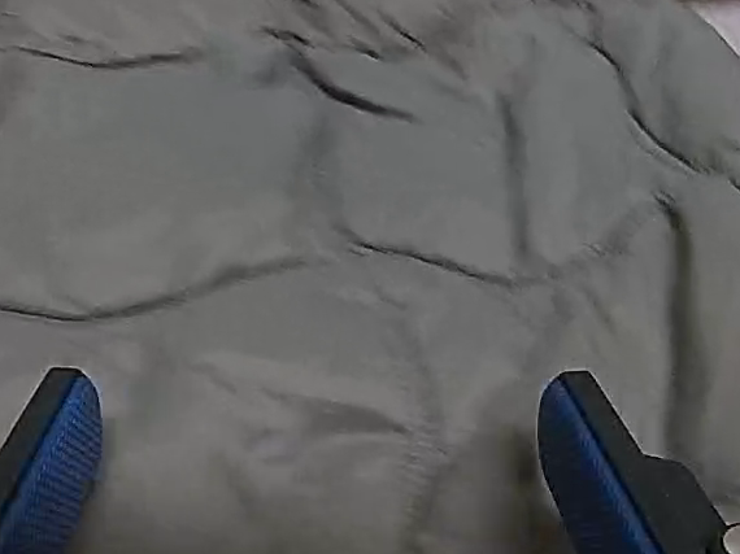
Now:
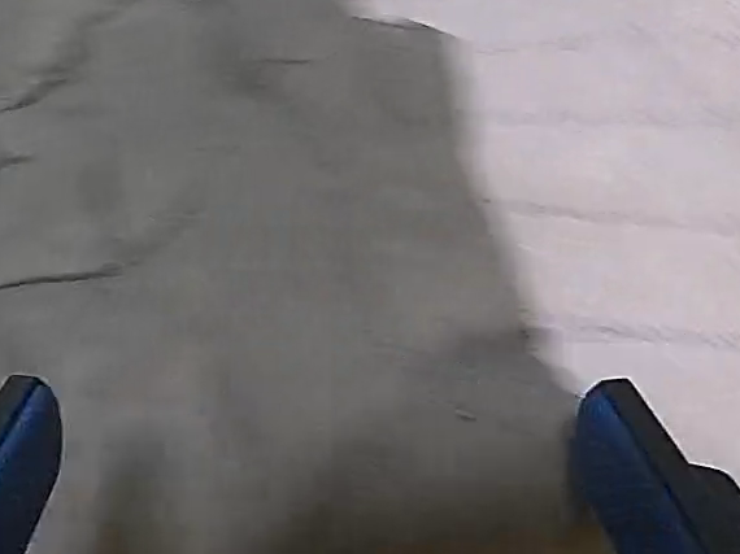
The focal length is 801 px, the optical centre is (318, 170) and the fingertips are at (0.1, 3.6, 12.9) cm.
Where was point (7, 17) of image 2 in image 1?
out of view
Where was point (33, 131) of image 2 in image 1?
[401, 88]
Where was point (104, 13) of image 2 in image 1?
[484, 7]
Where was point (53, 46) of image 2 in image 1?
[428, 12]
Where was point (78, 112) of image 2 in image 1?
[459, 93]
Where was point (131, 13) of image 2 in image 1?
[511, 21]
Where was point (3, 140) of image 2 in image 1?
[351, 80]
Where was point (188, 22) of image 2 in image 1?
[579, 58]
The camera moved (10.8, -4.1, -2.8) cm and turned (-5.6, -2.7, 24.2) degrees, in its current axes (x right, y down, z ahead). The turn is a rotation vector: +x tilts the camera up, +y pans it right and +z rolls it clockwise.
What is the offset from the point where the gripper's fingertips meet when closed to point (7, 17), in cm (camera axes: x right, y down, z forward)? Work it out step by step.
Same point in image 1: out of view, so can't triangulate
Depth: about 27.7 cm
Right of the camera: about -11.5 cm
Down from the camera: about -5.7 cm
Offset = (right, down, depth) - fingertips = (-11.5, -5.7, 27.7) - (0.1, 3.6, 12.9) = (-11.6, -9.3, 14.8) cm
Would the fingertips close on that exact spot? no
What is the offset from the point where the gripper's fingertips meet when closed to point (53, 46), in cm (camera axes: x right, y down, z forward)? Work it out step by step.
Same point in image 1: (428, 12)
Lens distortion: small
Without the rotation = (428, 12) rotated by (5.6, 2.7, -24.2) degrees = (375, -111)
Parallax in x = 375 - 53 = 322 px
Pixels from centre = 375 - 318 = 57 px
Depth = (focal length * move right - pixels from centre * move ahead) / parallax = (801 * 10.8 - 57 * (-2.8)) / 322 = (8650.8 - (-159.6)) / 322 = 8810.4 / 322 = 27.4 cm
Right of the camera: about -9.5 cm
Down from the camera: about -4.5 cm
Offset = (right, down, depth) - fingertips = (-9.5, -4.5, 27.4) - (0.1, 3.6, 12.9) = (-9.6, -8.1, 14.5) cm
Would the fingertips close on that exact spot? no
